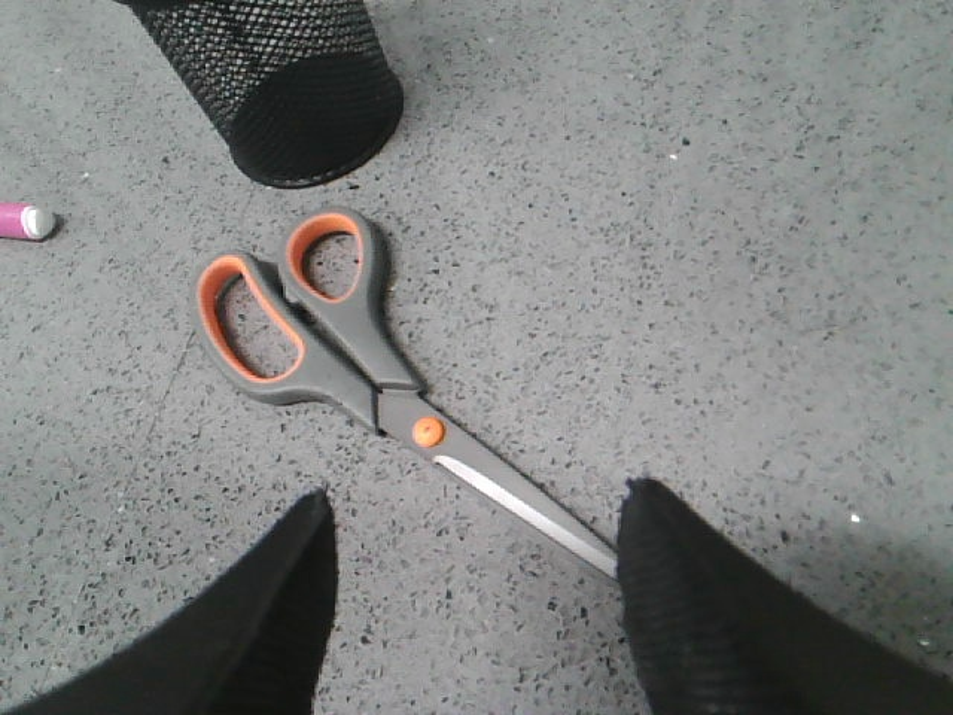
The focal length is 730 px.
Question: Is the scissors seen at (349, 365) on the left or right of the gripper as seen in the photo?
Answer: Left.

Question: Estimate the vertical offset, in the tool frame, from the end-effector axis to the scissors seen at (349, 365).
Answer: Down: 0.027 meters.

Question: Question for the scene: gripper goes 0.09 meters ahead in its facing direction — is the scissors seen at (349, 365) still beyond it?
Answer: Yes.

